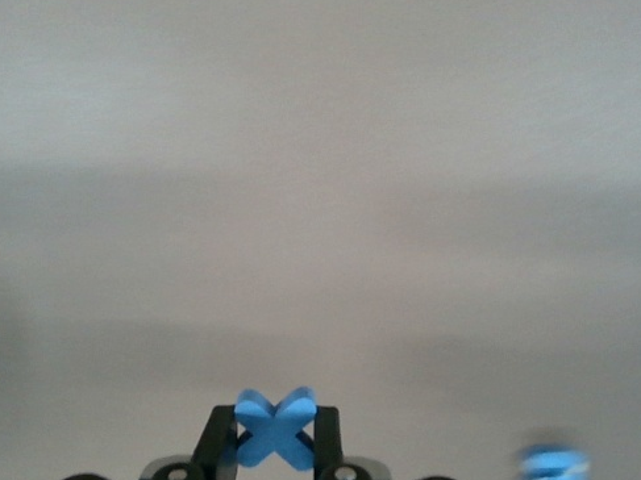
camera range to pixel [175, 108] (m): 0.236
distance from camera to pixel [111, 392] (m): 0.259
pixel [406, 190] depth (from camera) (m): 0.236
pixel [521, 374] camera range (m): 0.247
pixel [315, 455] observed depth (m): 0.128
